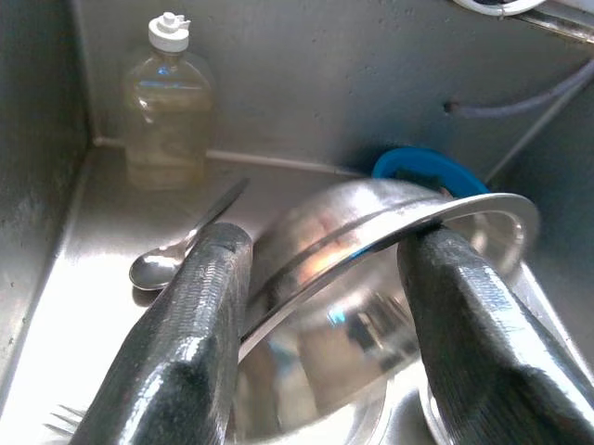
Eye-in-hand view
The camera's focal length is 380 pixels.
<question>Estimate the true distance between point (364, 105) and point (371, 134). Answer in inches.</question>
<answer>approximately 1.7 in</answer>
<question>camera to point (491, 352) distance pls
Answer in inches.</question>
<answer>approximately 2.3 in</answer>
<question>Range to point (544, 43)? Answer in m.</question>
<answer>approximately 0.362 m</answer>
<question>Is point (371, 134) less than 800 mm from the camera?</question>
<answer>yes</answer>
